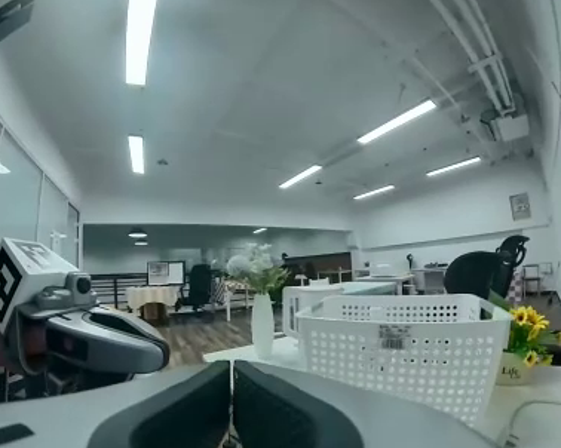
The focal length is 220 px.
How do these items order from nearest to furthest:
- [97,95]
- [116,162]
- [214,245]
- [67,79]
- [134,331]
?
1. [134,331]
2. [67,79]
3. [97,95]
4. [116,162]
5. [214,245]

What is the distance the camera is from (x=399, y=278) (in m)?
3.629

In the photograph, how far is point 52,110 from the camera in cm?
228.8

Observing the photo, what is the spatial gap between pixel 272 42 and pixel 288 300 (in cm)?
306.2

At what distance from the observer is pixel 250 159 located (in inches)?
210.80

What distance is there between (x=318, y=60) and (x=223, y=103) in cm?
158.7

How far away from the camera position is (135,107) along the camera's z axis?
2.988 meters

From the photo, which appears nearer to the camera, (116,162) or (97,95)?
(97,95)

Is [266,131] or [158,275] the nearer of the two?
[158,275]

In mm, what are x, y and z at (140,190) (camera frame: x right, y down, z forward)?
(-3150, -841, 4482)

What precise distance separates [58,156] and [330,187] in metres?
6.864

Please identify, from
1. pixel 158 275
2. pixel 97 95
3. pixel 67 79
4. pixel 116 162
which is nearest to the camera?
pixel 67 79

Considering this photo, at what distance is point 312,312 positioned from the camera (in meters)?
0.469

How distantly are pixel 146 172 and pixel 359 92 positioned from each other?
4.641 metres

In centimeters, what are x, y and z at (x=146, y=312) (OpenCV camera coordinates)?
(-259.4, 172.5, 365.6)

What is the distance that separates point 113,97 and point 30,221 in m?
2.200

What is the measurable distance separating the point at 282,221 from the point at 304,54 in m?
4.134

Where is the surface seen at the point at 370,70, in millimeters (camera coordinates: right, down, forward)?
(1380, -2238, 3016)

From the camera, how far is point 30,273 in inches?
4.30

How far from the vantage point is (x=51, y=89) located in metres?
1.959

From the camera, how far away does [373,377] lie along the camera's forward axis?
0.313 m

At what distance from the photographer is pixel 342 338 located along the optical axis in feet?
1.129

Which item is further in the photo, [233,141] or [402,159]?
[402,159]
